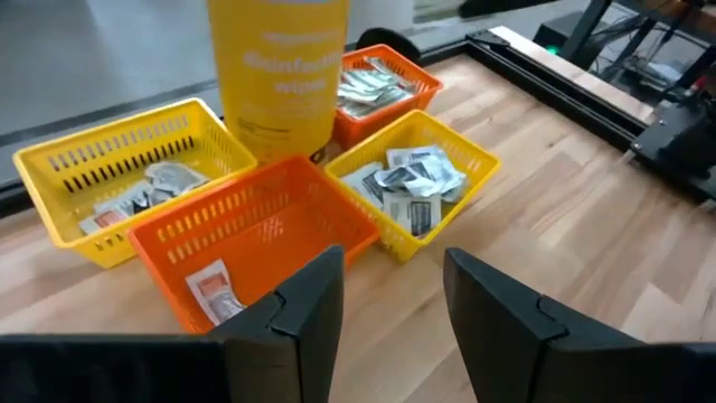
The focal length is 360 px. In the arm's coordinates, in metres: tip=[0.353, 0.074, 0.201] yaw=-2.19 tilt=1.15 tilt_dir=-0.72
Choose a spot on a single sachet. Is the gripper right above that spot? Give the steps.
Single sachet: at (215, 290)
Spot straight below the gripper: below the image
Gap right in the image ~ -0.087 m
Gap up in the image ~ 0.091 m
Image right, in the arm's axes = (cos(yaw), sin(yaw)) = (cos(-2.19), sin(-2.19)) = (-0.580, -0.814)
Image up, in the arm's axes = (-sin(yaw), cos(yaw)) = (0.814, -0.580)
Move = gap right * image right + gap up * image up = -0.087 * (-0.580, -0.814) + 0.091 * (0.814, -0.580) = (0.125, 0.018) m
New position = tip + move = (0.353, 0.074) + (0.125, 0.018) = (0.478, 0.092) m
Distance to move = sqrt(0.125**2 + 0.018**2) = 0.126 m
Lined up (within 0.02 m)? 0.126 >= 0.02, so no
